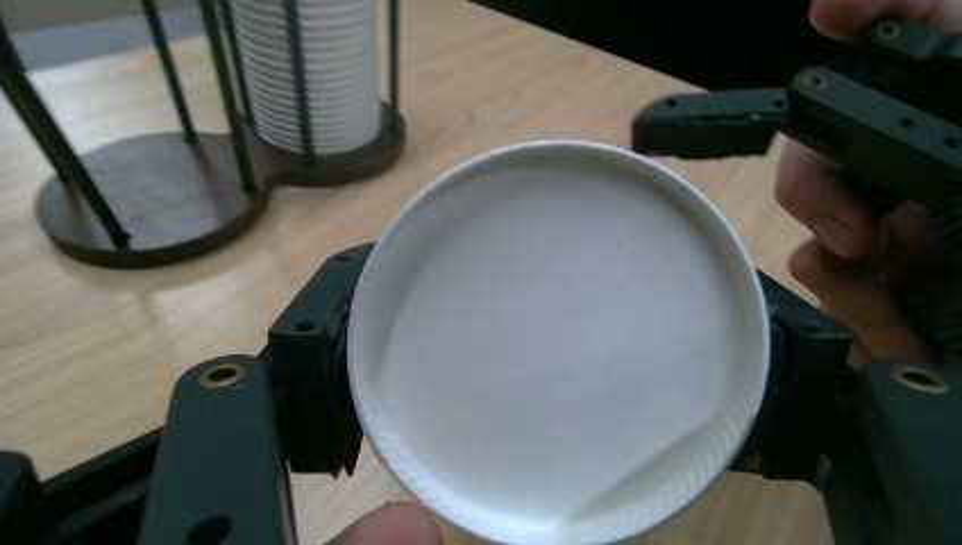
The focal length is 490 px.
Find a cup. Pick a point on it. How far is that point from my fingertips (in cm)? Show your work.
Where the fingertips would meet: at (524, 281), depth ≈ 11.2 cm
Cup: at (561, 341), depth ≈ 8.1 cm
Forward = object depth − fingertip depth = 8.1 − 11.2 = -3.1 cm
Right of the fingertips ≈ 0.3 cm
Down from the fingertips ≈ 0.9 cm
Straight-line distance = √(forward² + right² + down²) = √((-3.1)² + 0.3² + 0.9²) = 3.2 cm
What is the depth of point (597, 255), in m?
0.082
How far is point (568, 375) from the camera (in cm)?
8.0
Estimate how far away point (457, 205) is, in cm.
8.2
